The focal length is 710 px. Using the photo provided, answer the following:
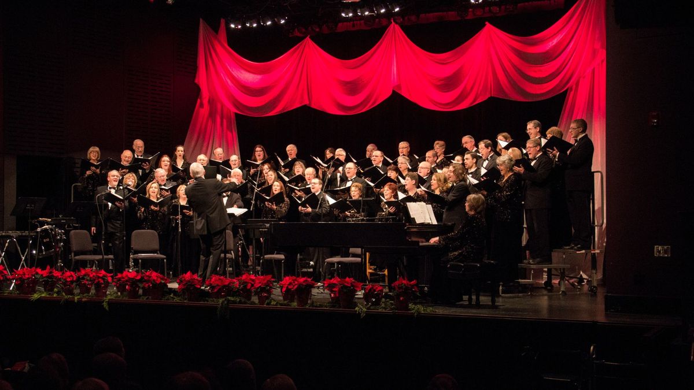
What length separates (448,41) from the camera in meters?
11.9

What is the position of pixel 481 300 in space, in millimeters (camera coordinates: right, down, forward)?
(1394, 1091, 7379)

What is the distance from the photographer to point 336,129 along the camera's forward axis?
13211 millimetres

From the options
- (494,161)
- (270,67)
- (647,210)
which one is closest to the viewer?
(647,210)

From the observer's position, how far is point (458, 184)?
7645 millimetres

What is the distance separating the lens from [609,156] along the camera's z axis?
6.61 m

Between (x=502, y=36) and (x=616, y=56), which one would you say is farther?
(x=502, y=36)

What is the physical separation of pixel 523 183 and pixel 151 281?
176 inches

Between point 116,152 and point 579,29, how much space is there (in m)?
7.66

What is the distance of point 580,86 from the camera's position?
926 cm

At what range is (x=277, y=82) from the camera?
446 inches

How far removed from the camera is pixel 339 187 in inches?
383

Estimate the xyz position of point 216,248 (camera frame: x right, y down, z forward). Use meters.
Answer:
(-1.55, 0.63, 8.45)

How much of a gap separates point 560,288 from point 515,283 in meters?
0.49

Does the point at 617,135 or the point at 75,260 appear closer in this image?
the point at 617,135

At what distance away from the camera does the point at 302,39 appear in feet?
43.5

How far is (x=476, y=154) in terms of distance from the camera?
8.87m

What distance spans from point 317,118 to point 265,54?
155 centimetres

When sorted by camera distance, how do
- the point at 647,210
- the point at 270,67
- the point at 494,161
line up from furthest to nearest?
the point at 270,67, the point at 494,161, the point at 647,210

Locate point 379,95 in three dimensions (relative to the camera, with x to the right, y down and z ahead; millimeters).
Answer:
(480, -1497, 10656)

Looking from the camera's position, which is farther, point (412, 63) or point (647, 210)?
point (412, 63)

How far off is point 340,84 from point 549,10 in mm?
3396

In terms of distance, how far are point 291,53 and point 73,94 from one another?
12.1ft
